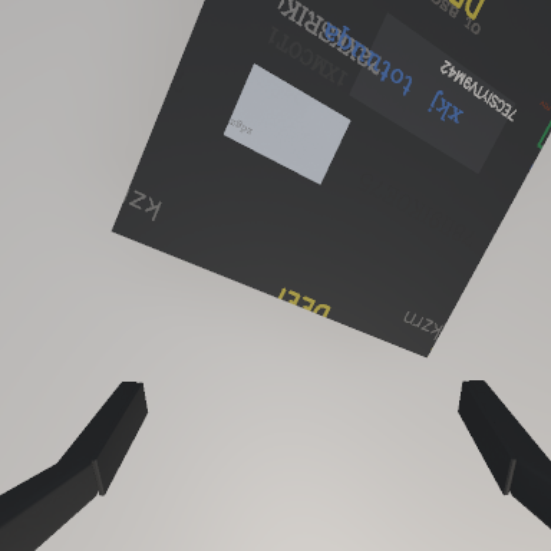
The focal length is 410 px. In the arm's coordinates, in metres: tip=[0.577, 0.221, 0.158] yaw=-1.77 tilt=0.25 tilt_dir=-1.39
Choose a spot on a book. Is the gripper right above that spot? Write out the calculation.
Book: pixel (356, 147)
Going straight down, the gripper lands at: (264, 311)
Error right in the image ≈ 0.029 m
Error up in the image ≈ 0.068 m
Image right, in the arm's axes = (cos(yaw), sin(yaw)) = (cos(-1.77), sin(-1.77)) = (-0.198, -0.980)
Image up, in the arm's axes = (-sin(yaw), cos(yaw)) = (0.980, -0.198)
Move = error right × image right + error up × image up = 0.029 × (-0.198, -0.980) + 0.068 × (0.980, -0.198) = (0.061, -0.042) m
Goal = tip + move = (0.577, 0.221) + (0.061, -0.042) = (0.638, 0.179) m
Distance to move = √(0.061² + (-0.042)²) = 0.074 m
Lined up (within 0.02 m)? 0.074 ≥ 0.02, so no
